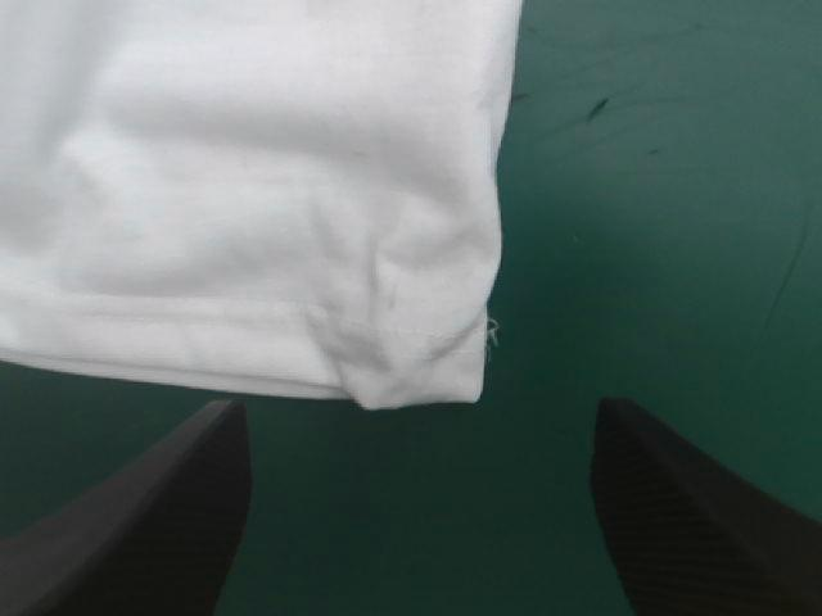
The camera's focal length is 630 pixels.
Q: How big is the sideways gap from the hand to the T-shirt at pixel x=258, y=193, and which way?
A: Left 39 millimetres.
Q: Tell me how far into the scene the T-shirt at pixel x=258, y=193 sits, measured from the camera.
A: ~159 millimetres.
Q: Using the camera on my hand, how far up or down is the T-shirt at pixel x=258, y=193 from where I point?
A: Up 37 millimetres.
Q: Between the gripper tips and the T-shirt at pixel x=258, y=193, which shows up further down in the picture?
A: The gripper tips.
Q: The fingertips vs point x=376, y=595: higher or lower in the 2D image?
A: Higher.
